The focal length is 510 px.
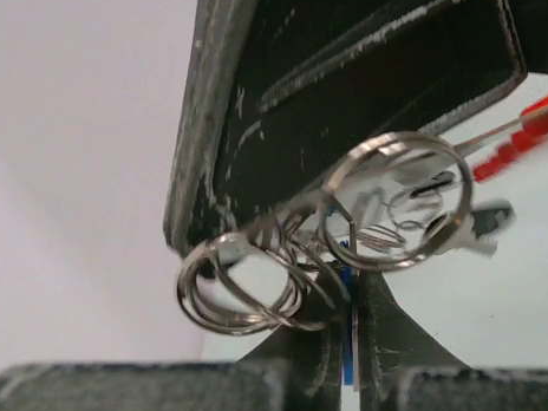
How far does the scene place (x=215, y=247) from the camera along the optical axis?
9.9 cm

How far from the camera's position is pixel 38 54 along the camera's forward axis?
0.689 meters

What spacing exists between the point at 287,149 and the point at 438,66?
36 mm

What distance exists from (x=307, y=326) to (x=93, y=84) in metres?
0.698

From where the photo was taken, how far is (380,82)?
10.0 cm

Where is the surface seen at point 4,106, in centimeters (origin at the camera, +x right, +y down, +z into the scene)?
(-31.4, -11.7, 66.2)

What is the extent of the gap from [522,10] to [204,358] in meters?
0.707

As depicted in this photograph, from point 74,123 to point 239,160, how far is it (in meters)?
0.663

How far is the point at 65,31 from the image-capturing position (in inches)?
28.04

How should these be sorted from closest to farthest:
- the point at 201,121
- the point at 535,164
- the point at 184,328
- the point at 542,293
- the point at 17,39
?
the point at 201,121 → the point at 542,293 → the point at 535,164 → the point at 17,39 → the point at 184,328

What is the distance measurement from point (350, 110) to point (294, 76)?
0.045ft

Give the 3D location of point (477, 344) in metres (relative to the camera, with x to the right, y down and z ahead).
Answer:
(0.165, 0.113, 0.392)

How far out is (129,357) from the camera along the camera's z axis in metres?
0.707

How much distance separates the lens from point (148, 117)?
76.0cm

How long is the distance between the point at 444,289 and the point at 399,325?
365 millimetres

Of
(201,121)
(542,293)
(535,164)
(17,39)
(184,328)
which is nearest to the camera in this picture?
(201,121)

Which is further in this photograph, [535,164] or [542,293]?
[535,164]

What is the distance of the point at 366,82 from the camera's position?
9.9 centimetres

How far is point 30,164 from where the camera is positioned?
67.0 cm

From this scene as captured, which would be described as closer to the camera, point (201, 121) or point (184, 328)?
point (201, 121)

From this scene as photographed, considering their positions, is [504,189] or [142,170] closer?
[504,189]

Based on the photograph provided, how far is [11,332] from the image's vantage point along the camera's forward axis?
2.091 feet

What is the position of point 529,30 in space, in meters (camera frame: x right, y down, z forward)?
(0.049, -0.034, 0.091)
